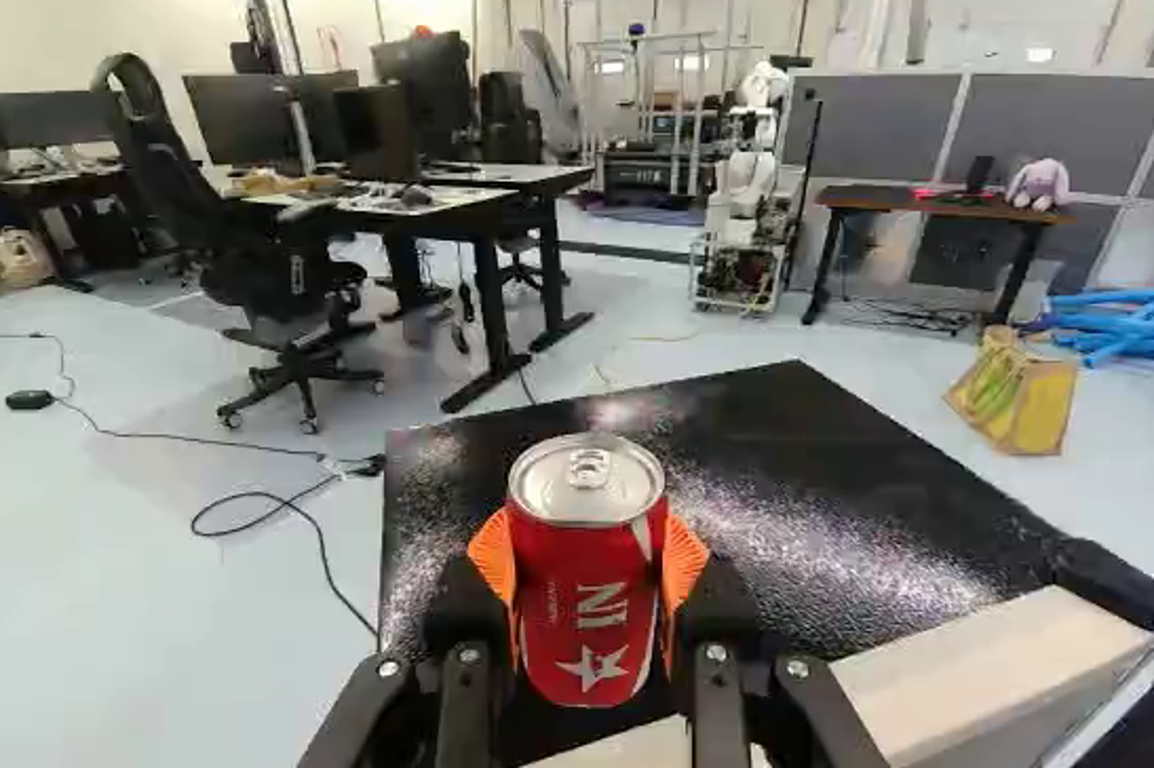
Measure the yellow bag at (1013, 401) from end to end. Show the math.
True span ≈ 31.7 cm
Opposite edges: (993, 441), (1037, 357)
Span in pixels = √((1037 − 993)² + (441 − 357)²) = 95 px
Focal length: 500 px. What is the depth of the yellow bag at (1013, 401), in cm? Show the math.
Depth = focal length × true span ÷ span in pixels = 500 × 31.7 ÷ 95 = 166.8 cm
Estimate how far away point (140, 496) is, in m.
1.65
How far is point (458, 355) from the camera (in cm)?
254.6
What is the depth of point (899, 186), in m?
2.75
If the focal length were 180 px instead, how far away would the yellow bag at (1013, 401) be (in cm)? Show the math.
Depth = focal length × true span ÷ span in pixels = 180 × 31.7 ÷ 95 = 60.1 cm
